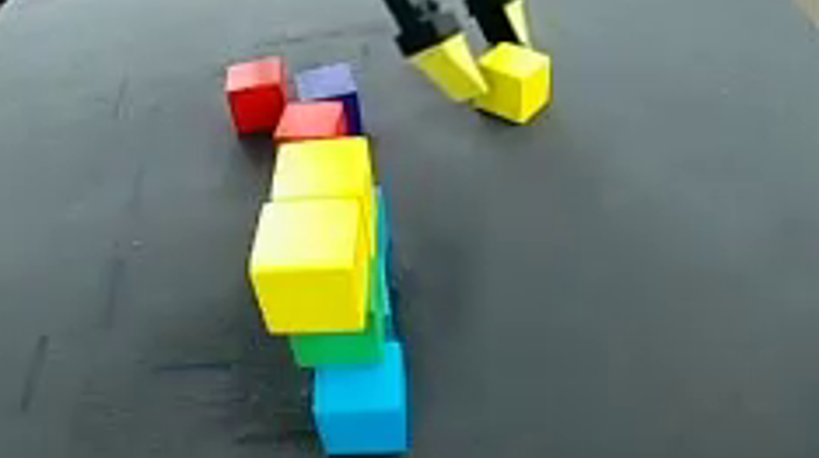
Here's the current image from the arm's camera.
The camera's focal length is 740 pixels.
[request] Vertical direction only, in the image: which way is the blue cube near (355, 400) from the purple cube near (334, 78), up or down?
1: down
2: up
[reply] 1
[request] To place the purple cube near (334, 78) at the yellow cube near (309, 249), would a person move it down or up in the picture?
1: up
2: down
[reply] 2
[request] Please say whether the yellow cube near (309, 249) is narrow enough for gripper fingers that open to 70 mm.
1: Yes
2: No
[reply] 1
